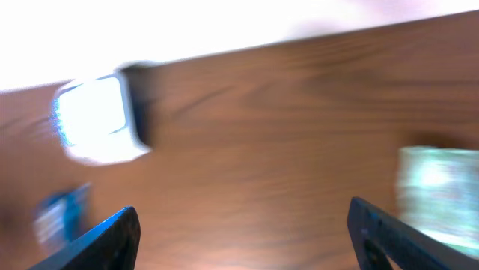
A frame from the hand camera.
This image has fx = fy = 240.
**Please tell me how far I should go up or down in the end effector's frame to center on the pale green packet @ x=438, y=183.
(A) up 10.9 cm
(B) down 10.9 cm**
(B)

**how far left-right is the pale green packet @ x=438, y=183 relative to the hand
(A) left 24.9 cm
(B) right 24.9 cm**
(B)

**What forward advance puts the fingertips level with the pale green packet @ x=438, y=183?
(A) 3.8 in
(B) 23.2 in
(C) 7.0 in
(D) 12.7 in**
(C)

